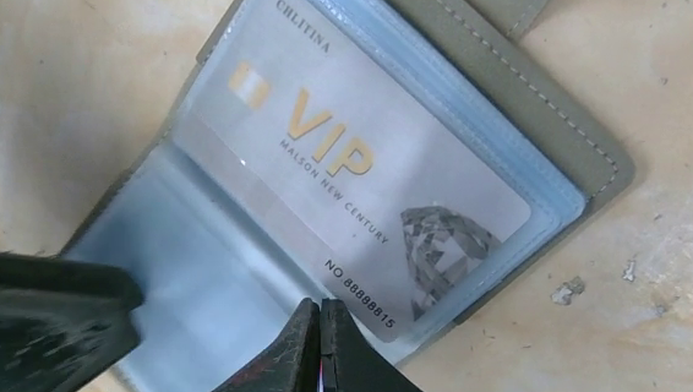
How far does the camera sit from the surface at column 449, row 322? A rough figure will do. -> Around 14 centimetres.
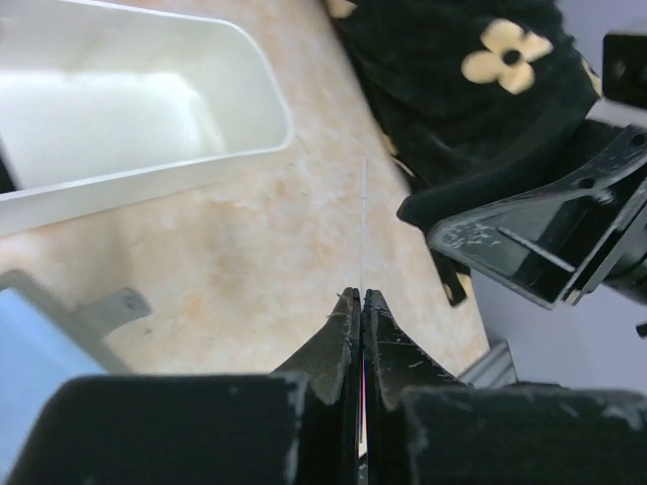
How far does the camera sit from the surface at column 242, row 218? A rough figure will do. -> Around 40 centimetres.
